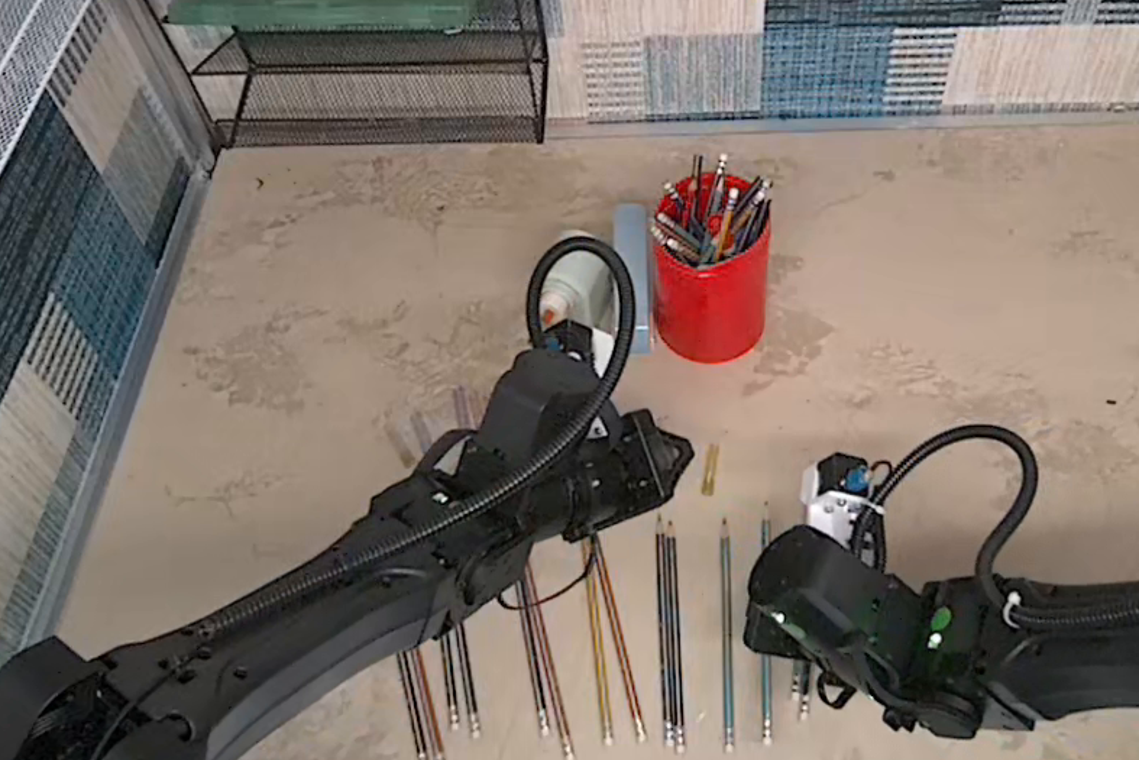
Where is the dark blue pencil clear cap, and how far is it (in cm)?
(657, 527), 93.4 cm
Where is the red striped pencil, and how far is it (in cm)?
(433, 731), 83.1 cm
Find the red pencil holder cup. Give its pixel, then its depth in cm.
(711, 229), 96.0 cm
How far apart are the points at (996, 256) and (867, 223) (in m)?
0.135
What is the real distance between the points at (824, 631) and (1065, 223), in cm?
61.9
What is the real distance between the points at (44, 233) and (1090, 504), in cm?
94.6
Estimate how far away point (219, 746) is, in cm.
45.6
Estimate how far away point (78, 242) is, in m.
1.027
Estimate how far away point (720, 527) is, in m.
0.936
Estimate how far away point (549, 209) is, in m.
1.169
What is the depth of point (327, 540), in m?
0.583
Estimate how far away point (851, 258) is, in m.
1.129
